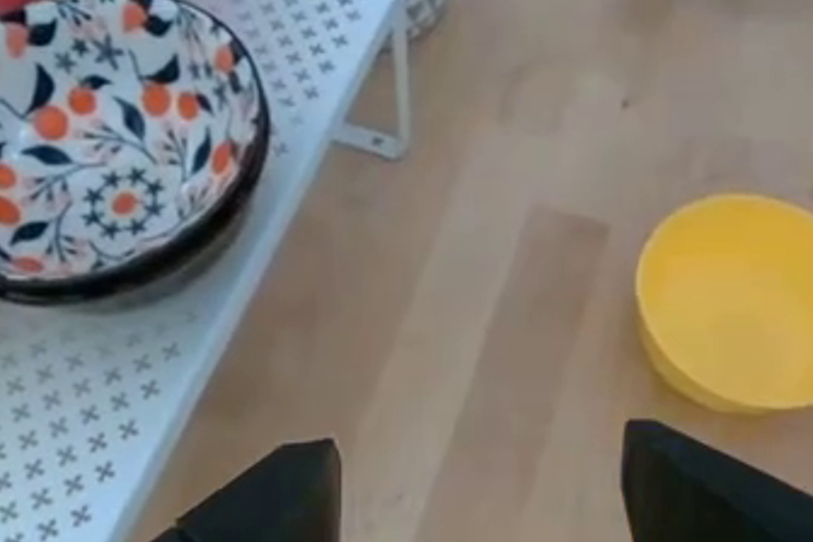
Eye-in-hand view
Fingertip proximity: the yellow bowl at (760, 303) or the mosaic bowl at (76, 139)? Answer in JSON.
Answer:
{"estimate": "mosaic bowl"}
